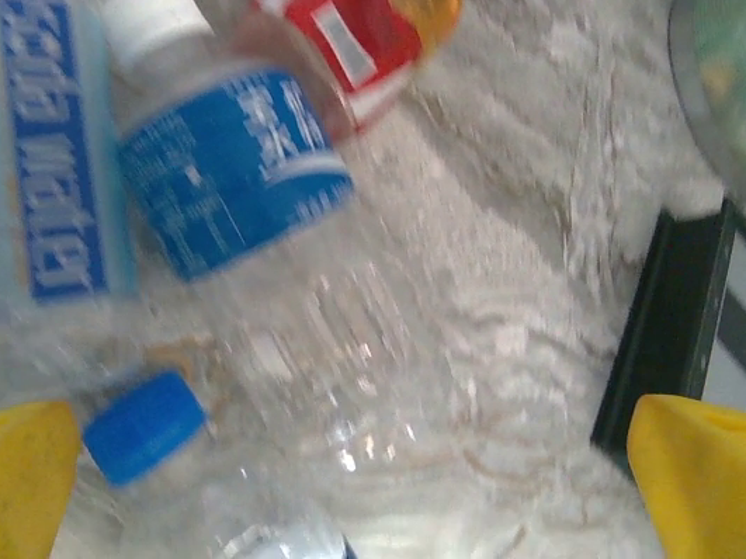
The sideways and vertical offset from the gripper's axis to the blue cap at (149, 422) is 5.2 cm left and 3.7 cm down.
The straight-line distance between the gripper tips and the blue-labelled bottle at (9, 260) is 8.3 cm.
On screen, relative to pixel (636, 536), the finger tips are higher.
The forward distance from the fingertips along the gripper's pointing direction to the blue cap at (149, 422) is 3.8 cm.
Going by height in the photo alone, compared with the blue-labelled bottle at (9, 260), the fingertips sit lower.
